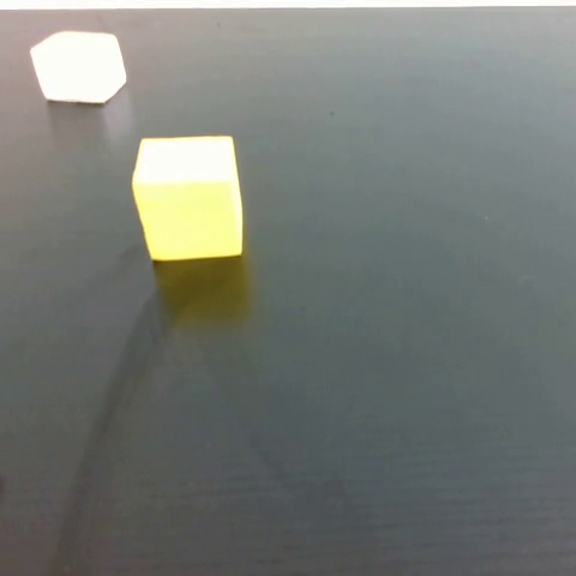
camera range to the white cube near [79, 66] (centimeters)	34.4
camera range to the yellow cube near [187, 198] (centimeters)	24.5
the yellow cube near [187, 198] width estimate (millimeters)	35
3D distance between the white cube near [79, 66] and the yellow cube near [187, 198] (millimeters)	146
